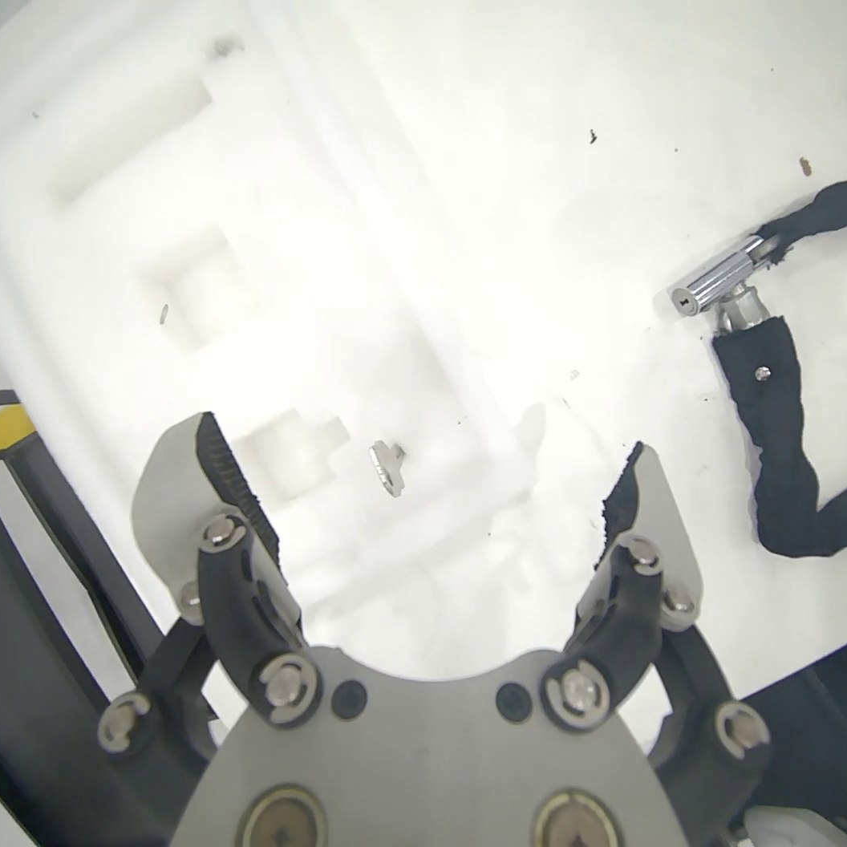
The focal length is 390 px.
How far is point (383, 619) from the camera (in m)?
0.23
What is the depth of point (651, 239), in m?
0.20
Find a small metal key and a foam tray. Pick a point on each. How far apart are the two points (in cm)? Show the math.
Small metal key: at (386, 467), depth ≈ 17.7 cm
Foam tray: at (104, 241), depth ≈ 16.8 cm
Gap in the image plane ≈ 16.8 cm
Depth gap = 17.7 − 16.8 = 0.9 cm
Total distance = √(gap in the image plane² + depth gap²) = √(16.8² + 0.9²) = 16.8 cm
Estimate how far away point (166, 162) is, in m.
0.16
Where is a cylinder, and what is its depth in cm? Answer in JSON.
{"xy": [717, 283], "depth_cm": 18.7}
